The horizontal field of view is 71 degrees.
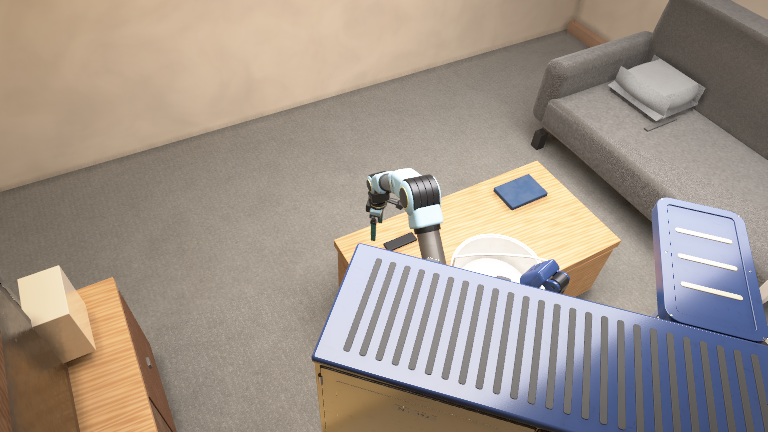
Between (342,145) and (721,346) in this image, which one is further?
(342,145)

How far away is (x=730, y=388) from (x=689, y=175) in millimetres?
2218

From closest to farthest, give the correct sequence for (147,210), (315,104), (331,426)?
(331,426) → (147,210) → (315,104)

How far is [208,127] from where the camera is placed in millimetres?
3437

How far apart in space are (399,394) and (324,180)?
7.897ft

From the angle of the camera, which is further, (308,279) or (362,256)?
(308,279)

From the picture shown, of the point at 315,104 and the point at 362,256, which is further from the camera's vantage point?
the point at 315,104

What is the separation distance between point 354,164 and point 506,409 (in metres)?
2.58

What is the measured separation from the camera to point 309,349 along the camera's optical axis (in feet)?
8.19

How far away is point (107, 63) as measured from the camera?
2854 mm

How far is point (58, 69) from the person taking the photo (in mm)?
2753

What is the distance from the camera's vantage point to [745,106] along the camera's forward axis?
292.0cm

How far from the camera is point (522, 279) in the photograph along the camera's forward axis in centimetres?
143.8

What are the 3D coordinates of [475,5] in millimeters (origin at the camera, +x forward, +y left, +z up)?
(3850, -648, 1491)

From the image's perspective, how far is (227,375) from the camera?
2.40 m

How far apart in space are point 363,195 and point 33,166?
1.85m

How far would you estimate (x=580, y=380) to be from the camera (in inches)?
35.06

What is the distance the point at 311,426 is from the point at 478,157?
1.92 m

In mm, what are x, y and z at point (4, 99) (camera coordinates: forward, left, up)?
(2723, 1901, 584)

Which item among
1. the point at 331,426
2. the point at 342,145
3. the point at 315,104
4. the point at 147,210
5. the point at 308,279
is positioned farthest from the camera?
the point at 315,104

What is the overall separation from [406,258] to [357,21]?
275.3 centimetres

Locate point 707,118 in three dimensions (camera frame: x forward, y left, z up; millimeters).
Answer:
(3137, -1867, 563)

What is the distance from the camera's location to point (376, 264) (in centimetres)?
102.5
